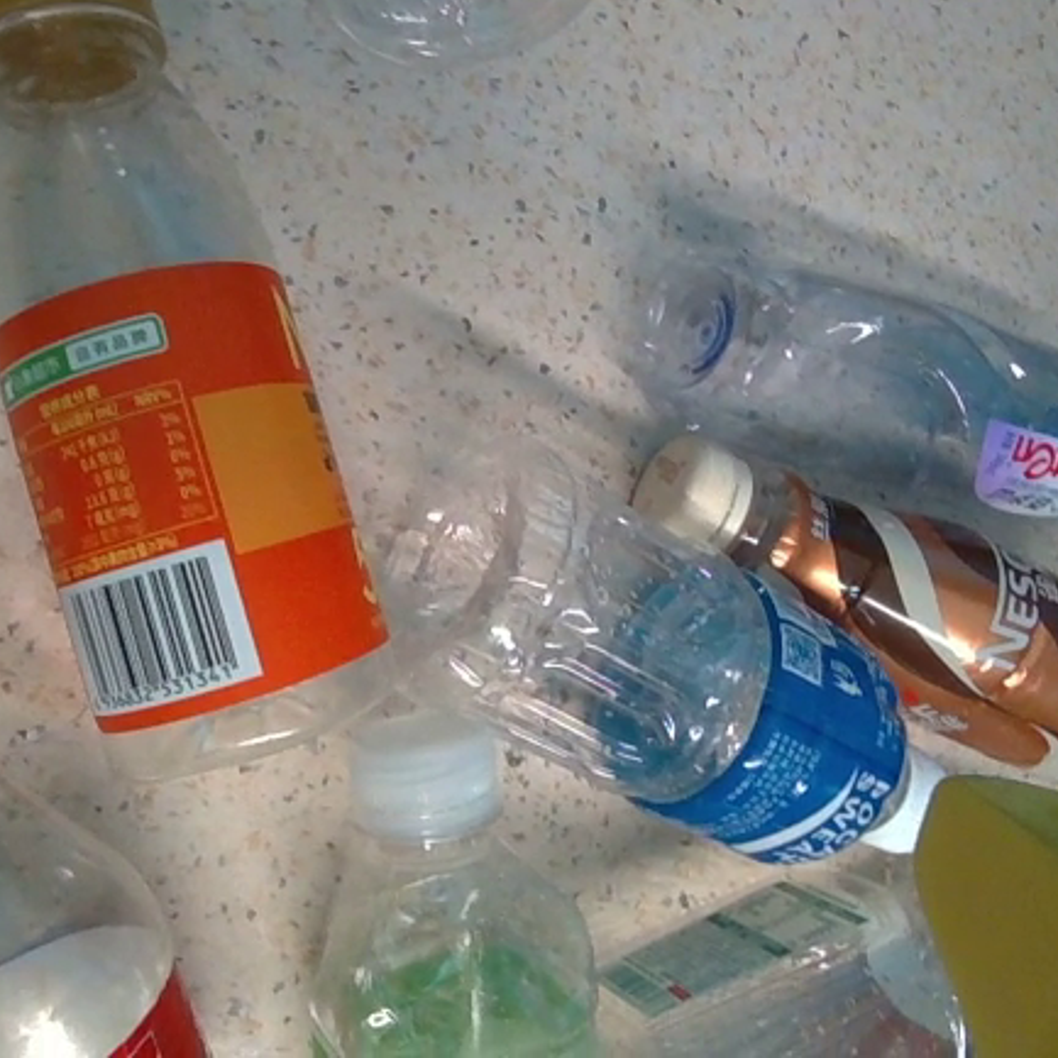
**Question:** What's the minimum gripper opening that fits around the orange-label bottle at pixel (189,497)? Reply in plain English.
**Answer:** The real-world width of the orange-label bottle at pixel (189,497) is close to 5.3 cm.

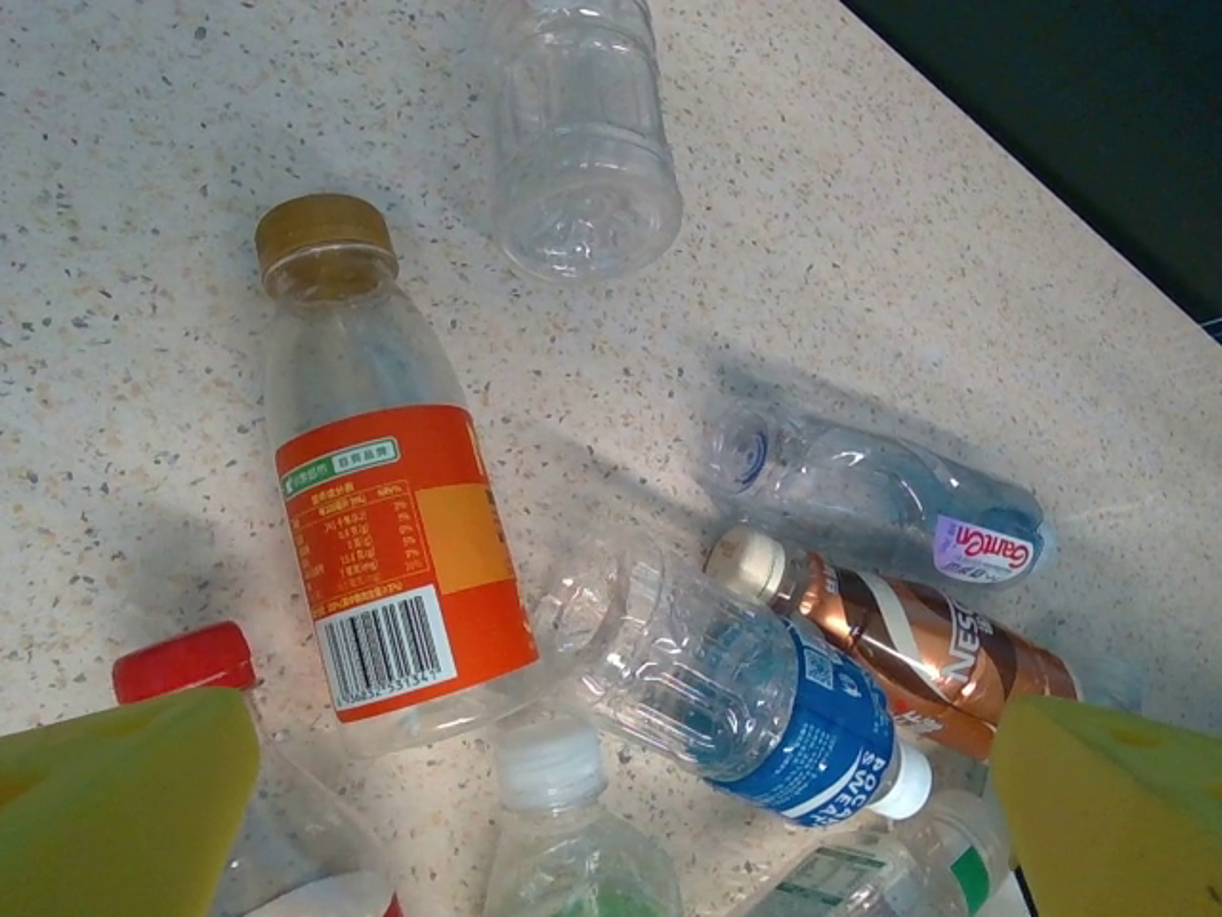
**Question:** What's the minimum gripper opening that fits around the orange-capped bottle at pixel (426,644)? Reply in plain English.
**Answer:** The real-world width of the orange-capped bottle at pixel (426,644) is close to 5.4 cm.

